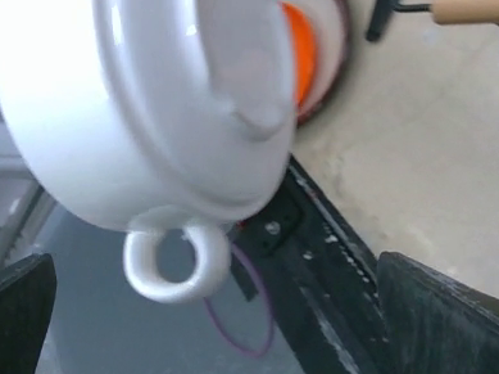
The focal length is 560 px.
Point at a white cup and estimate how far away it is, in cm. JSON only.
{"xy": [140, 50], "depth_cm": 13.8}
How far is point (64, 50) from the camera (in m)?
0.138
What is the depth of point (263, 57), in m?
0.174
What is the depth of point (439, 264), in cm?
46.2
